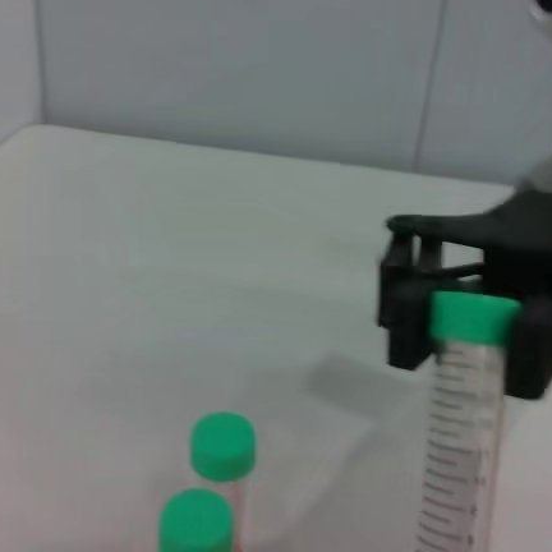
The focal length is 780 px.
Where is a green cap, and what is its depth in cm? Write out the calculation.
Position in the image: (222, 442)
Edge pixels: (222, 413), (222, 482)
Span in the image = 482 − 413 = 69 px
True span ≈ 2.2 cm
Distance = focal length × true span / span in the image = 780 × 2.2 / 69 = 24.9 cm
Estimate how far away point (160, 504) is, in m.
0.369
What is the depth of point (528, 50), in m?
0.685
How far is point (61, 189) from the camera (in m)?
0.646
